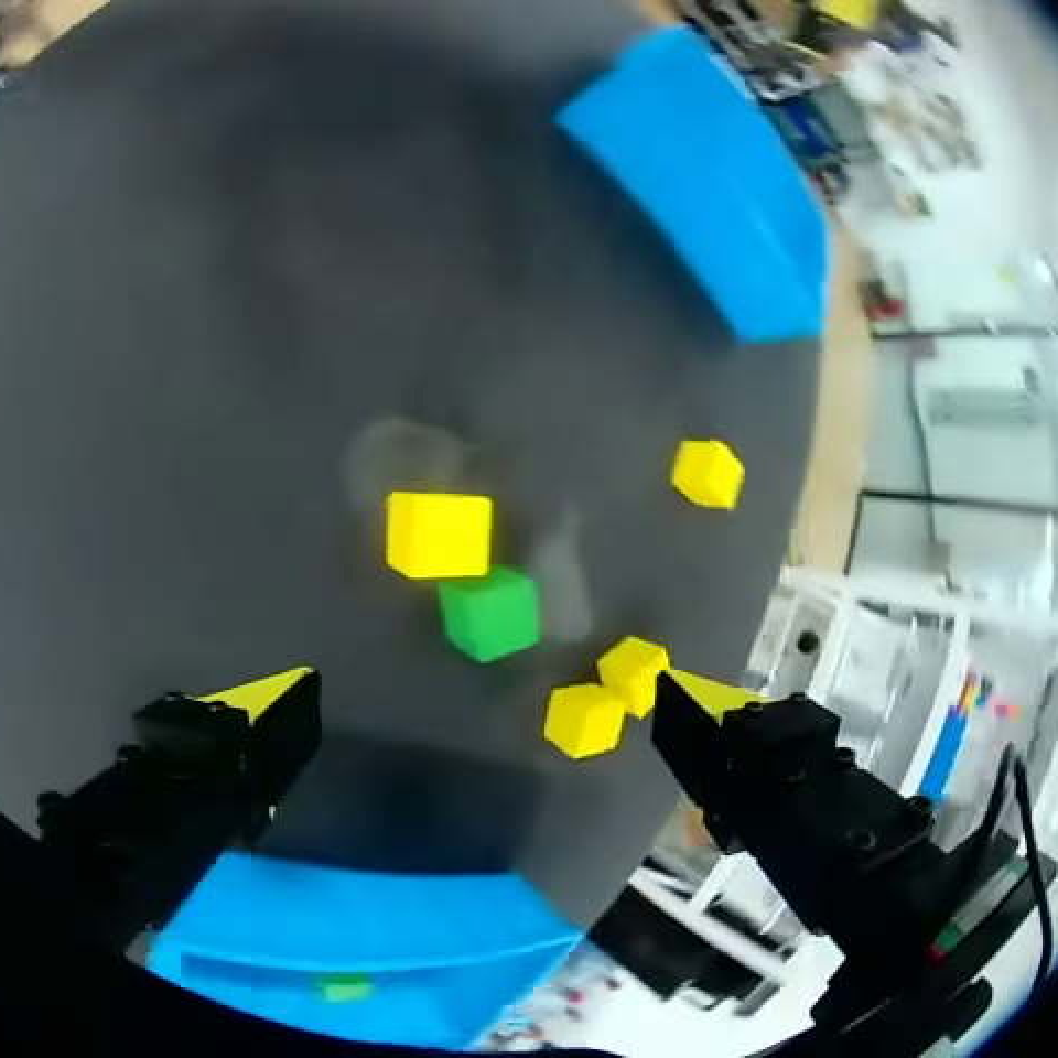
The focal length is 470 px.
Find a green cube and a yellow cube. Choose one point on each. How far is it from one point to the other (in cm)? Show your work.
Green cube: at (488, 613), depth ≈ 17.2 cm
Yellow cube: at (439, 534), depth ≈ 16.0 cm
Difference across the image ≈ 3.4 cm
Depth difference = 17.2 − 16.0 = 1.2 cm
Distance = √(difference across the image² + depth difference²) = √(3.4² + 1.2²) = 3.6 cm
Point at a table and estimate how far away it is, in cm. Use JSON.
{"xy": [159, 395], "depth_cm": 13.0}
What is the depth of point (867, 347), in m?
2.137
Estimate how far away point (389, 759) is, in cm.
18.5
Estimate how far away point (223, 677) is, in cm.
14.8
